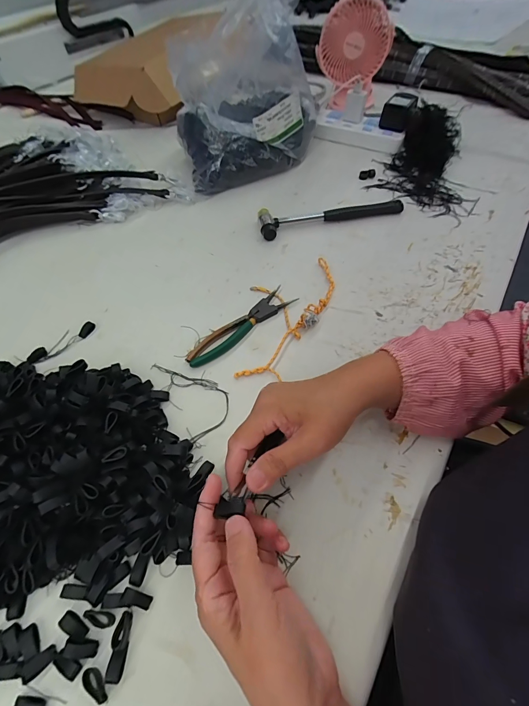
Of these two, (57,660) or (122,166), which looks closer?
(57,660)

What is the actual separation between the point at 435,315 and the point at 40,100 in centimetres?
110.7

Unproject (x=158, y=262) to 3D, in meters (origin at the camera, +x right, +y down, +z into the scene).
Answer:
(-0.165, -0.142, 0.499)

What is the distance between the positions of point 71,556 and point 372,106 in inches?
39.67

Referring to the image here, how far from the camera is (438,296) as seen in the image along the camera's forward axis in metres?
0.428

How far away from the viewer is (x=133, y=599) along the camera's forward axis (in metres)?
0.258

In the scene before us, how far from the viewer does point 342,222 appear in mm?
537

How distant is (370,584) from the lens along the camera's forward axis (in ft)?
0.839

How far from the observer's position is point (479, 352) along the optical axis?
0.289 m

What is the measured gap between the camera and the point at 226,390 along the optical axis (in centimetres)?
36.8

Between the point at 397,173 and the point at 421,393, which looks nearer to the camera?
the point at 421,393

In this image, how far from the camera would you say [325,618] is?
0.247 m

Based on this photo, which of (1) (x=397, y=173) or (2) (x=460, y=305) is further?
(1) (x=397, y=173)

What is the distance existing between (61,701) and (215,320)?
36.5cm

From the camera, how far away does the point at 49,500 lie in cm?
27.0

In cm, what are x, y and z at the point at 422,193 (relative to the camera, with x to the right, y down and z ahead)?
(28.2, -28.4, 57.3)

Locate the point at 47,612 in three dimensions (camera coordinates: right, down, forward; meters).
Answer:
(-0.177, 0.211, 0.261)

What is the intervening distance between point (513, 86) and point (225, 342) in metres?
0.955

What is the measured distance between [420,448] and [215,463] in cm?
20.3

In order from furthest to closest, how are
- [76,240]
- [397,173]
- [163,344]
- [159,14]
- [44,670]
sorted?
1. [159,14]
2. [397,173]
3. [76,240]
4. [163,344]
5. [44,670]

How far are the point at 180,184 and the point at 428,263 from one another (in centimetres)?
46.1

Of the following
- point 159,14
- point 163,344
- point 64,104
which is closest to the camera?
point 163,344

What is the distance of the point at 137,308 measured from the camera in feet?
1.474
